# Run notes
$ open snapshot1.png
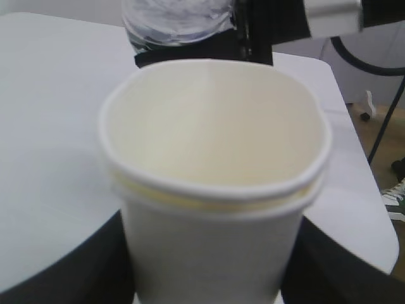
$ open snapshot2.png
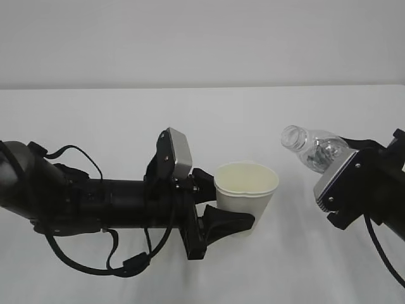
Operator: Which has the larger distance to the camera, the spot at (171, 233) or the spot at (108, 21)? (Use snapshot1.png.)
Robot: the spot at (108, 21)
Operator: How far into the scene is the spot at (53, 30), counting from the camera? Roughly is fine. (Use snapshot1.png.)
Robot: 52 centimetres
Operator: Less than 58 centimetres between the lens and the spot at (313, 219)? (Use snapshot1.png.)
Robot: yes
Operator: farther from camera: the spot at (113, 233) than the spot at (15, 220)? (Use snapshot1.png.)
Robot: no
